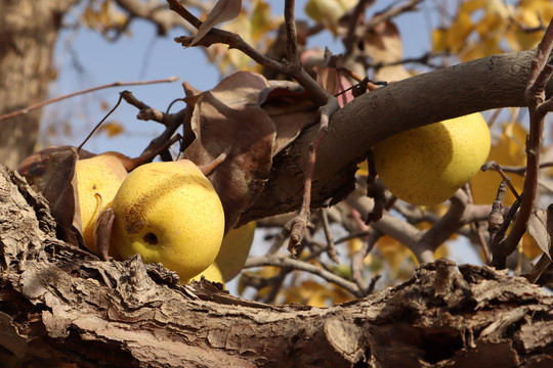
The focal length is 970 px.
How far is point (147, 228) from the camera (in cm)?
52.0
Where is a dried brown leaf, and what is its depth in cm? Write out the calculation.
Location: (64, 193)
Endpoints: (56, 151), (71, 242)
Size in the image = √((71 − 56)² + (242 − 151)²) = 92 px
Physical size ≈ 5.2 cm
Depth = focal length × physical size / size in the image = 970 × 5.2 / 92 = 54.8 cm
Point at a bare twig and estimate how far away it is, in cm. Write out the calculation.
Location: (304, 268)
Endpoints: (248, 259), (362, 291)
Size in the image = √((362 − 248)² + (291 − 259)²) = 118 px
Physical size ≈ 10.1 cm
Depth = focal length × physical size / size in the image = 970 × 10.1 / 118 = 83.0 cm
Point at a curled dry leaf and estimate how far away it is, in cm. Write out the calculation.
Location: (244, 135)
Endpoints: (225, 229), (266, 80)
Size in the image = √((266 − 225)² + (229 − 80)²) = 155 px
Physical size ≈ 9.3 cm
Depth = focal length × physical size / size in the image = 970 × 9.3 / 155 = 58.2 cm
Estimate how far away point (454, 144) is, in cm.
57.2
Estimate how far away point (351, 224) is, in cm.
103.0
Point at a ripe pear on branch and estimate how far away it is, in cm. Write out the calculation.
Location: (169, 217)
Endpoints: (126, 178), (214, 259)
Size in the image = √((214 − 126)² + (259 − 178)²) = 120 px
Physical size ≈ 6.5 cm
Depth = focal length × physical size / size in the image = 970 × 6.5 / 120 = 52.5 cm
